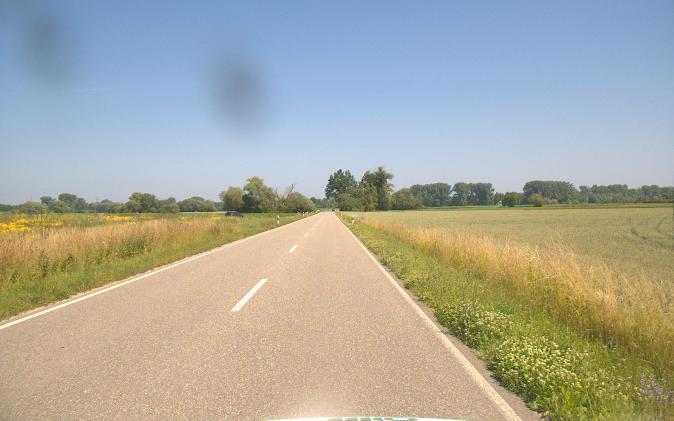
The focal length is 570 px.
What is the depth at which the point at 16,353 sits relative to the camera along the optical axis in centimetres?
611

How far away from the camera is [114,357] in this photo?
5867 mm

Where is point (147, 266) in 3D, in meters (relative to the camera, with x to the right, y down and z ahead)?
(-5.03, 1.45, 14.60)

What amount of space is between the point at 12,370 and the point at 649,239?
31.3 meters

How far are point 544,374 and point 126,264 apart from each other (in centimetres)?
1292

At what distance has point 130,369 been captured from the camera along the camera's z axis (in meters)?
5.45

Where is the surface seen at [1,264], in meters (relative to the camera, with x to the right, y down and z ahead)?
(-6.96, 1.11, 11.56)

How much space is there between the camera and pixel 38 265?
42.9ft

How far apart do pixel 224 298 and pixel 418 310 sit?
341cm

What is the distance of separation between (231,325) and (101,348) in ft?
5.76

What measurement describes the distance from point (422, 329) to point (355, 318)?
3.68 ft

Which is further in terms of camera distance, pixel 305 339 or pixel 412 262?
pixel 412 262

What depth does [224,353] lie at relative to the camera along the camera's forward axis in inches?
239

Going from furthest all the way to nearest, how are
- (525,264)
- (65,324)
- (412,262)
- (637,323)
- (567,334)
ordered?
(412,262) → (525,264) → (65,324) → (637,323) → (567,334)

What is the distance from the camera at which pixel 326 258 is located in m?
17.8

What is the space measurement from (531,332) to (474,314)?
33.6 inches

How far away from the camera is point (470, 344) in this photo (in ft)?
21.3

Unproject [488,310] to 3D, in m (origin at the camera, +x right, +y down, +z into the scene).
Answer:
(1.88, 1.28, 7.33)

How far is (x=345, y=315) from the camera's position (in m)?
8.18

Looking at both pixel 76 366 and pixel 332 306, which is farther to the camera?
pixel 332 306

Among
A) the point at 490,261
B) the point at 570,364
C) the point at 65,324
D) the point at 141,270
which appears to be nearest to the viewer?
the point at 570,364

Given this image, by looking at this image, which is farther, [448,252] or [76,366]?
[448,252]

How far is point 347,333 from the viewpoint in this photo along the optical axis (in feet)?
23.2
